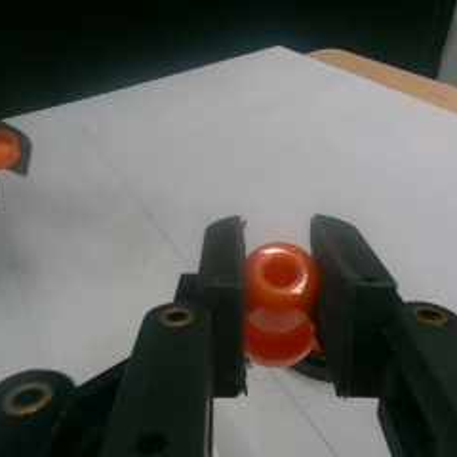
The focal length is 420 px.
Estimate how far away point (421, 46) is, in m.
1.16
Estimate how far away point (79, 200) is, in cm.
31.5
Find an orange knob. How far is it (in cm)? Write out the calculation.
Pixel: (282, 271)
Endpoints: (281, 242), (281, 364)
Span in pixels = 364 - 242 = 122 px
Real span ≈ 2.8 cm
Distance = focal length × real span / span in pixels = 420 × 2.8 / 122 = 9.6 cm
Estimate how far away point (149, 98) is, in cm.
45.2
